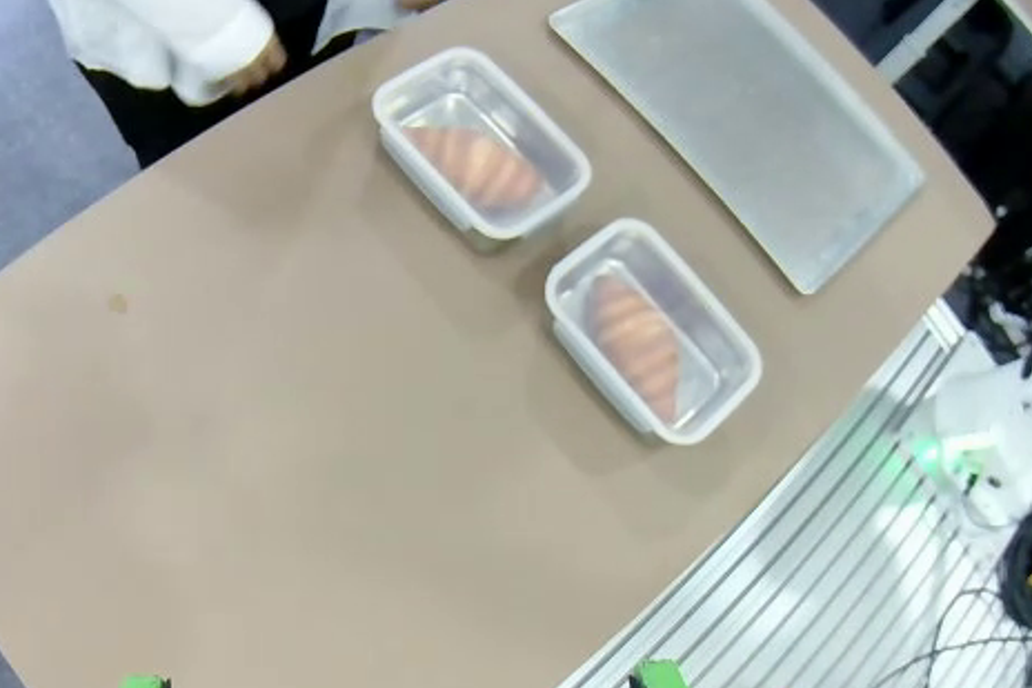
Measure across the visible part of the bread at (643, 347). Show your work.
Actual size ~ 12.1 cm
Opposite edges: (592, 287), (677, 387)
Apparent size = sqrt((677 - 592)**2 + (387 - 287)**2) = 131 px
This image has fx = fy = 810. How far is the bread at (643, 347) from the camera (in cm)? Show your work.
Depth = focal length * actual size / apparent size = 810 * 12.1 / 131 = 74.8 cm
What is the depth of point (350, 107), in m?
0.735
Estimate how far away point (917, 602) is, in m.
0.859
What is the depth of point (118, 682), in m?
0.616
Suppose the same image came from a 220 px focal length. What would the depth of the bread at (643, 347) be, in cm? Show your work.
Depth = focal length * actual size / apparent size = 220 * 12.1 / 131 = 20.3 cm
